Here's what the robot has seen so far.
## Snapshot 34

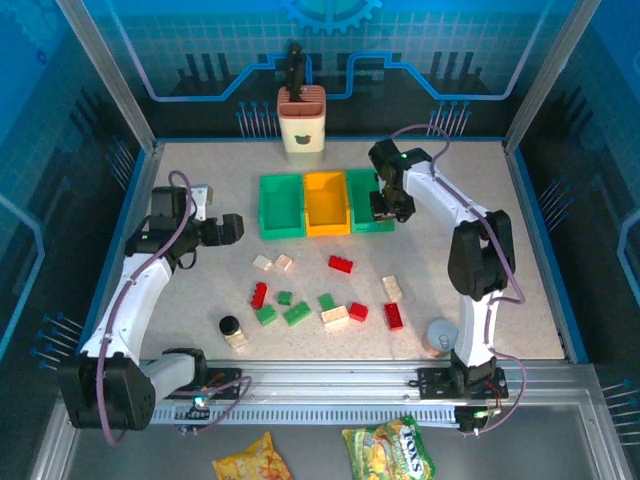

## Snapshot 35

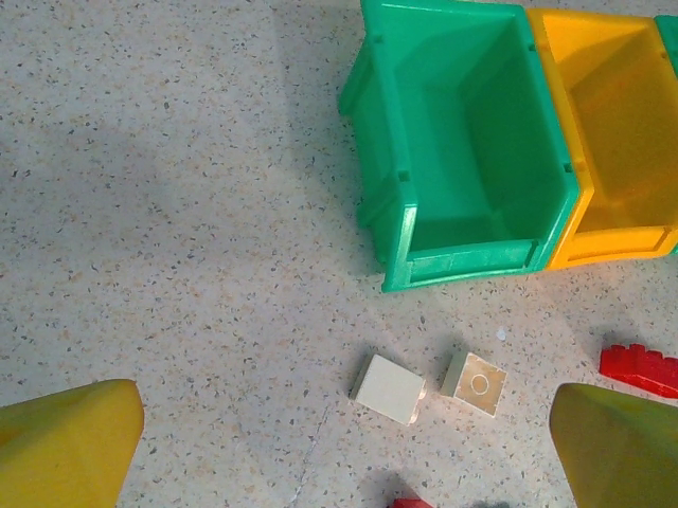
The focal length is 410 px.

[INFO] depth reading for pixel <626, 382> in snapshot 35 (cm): 31
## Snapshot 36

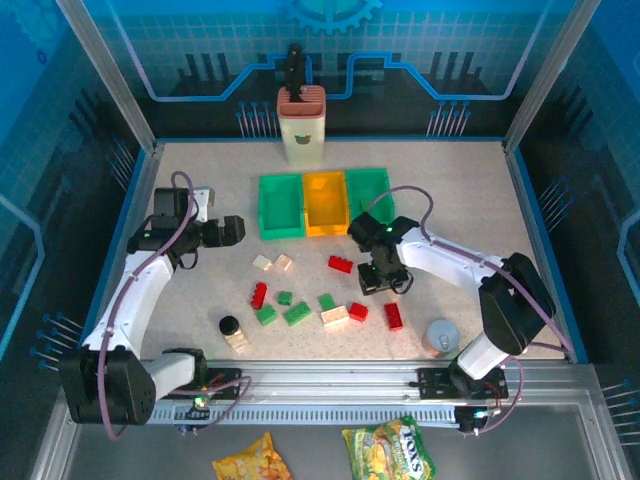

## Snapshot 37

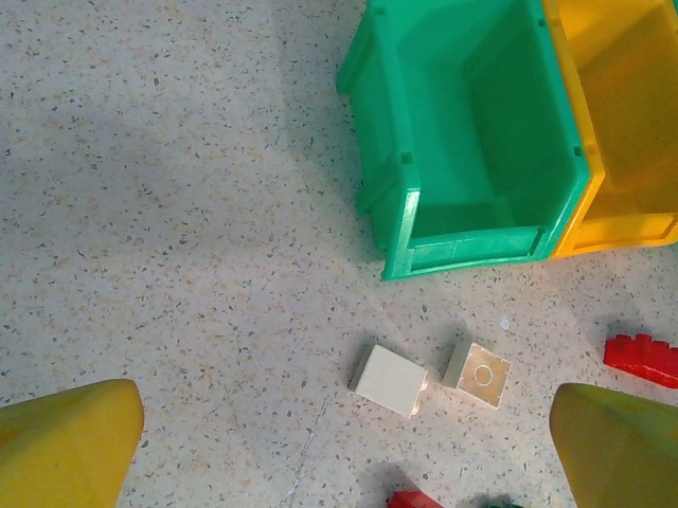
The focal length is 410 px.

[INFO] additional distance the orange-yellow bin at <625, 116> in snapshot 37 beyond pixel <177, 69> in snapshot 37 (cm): 6
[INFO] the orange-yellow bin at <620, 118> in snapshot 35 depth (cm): 34
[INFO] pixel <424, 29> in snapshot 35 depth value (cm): 28
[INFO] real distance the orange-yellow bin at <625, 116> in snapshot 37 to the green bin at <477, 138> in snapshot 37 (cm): 13
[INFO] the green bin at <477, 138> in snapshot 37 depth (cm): 32
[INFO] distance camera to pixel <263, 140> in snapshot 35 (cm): 30
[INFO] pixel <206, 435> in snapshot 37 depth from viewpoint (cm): 23
